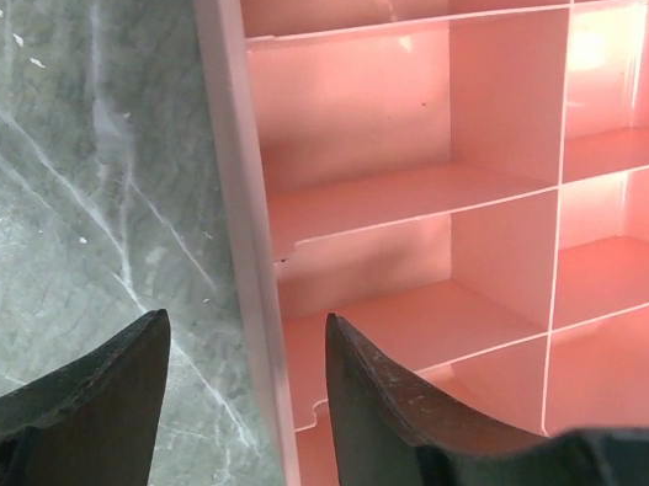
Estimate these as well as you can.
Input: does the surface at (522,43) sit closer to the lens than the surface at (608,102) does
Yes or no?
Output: Yes.
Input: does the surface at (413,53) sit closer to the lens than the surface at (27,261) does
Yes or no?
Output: No.
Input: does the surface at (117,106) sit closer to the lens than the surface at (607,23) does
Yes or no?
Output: Yes.
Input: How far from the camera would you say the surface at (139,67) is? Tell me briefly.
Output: Looks like 19.5 cm.
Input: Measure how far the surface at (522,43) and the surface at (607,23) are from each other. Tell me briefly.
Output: Somewhere around 8.9 cm.
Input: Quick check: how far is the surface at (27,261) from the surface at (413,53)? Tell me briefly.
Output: 18.2 cm or so.
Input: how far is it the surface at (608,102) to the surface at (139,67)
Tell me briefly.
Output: It's about 22.8 cm.
